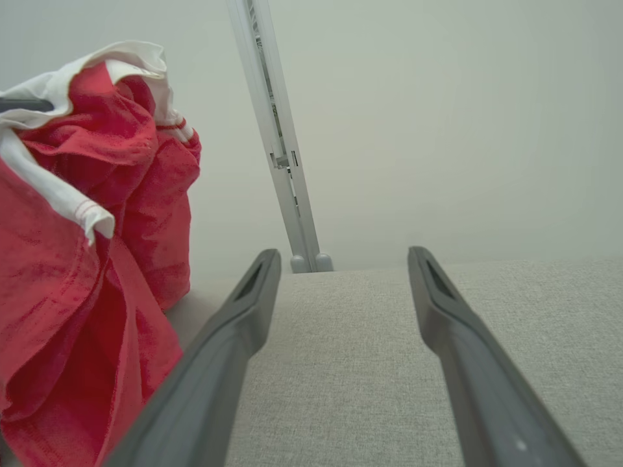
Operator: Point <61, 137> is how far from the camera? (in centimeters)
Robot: 19.5 centimeters.
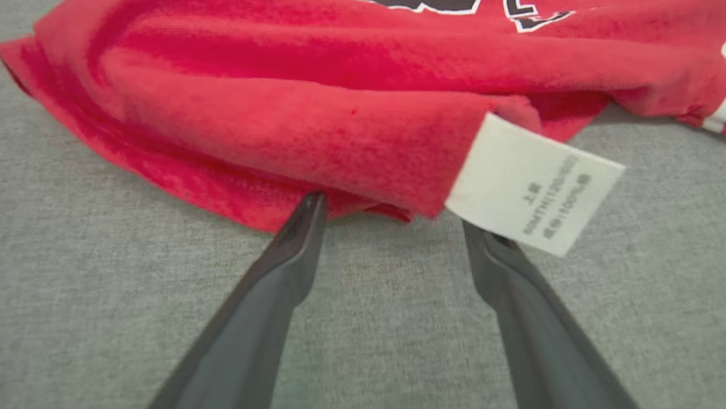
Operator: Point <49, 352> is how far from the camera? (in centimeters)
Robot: 10.4 centimeters.
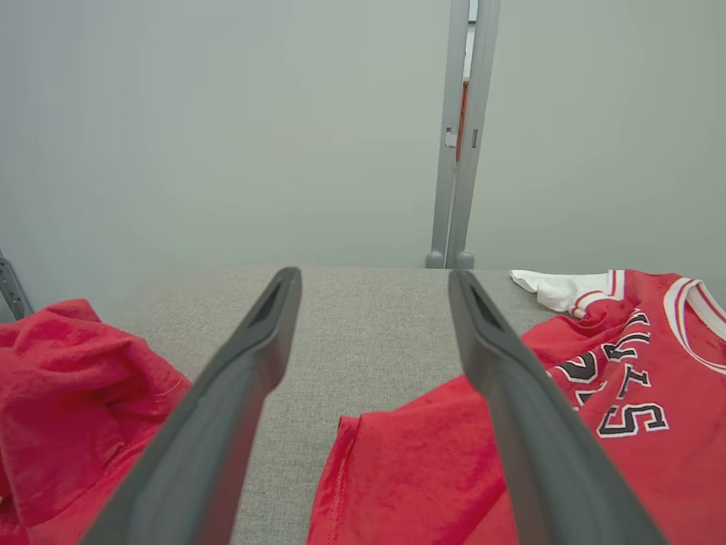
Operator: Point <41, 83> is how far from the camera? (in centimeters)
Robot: 66.5 centimeters.
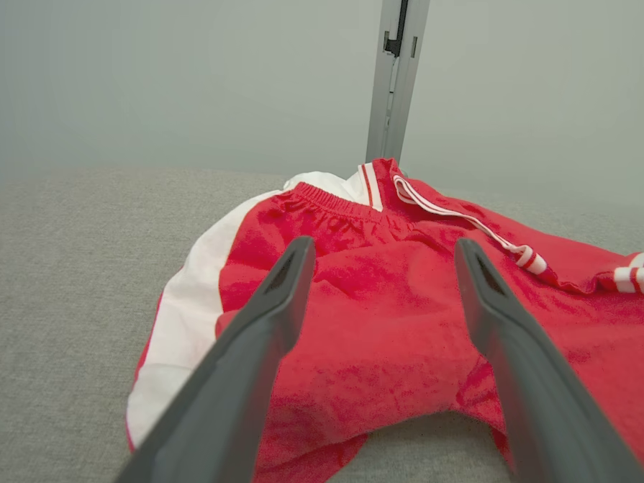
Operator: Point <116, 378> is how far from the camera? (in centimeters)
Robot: 21.6 centimeters.
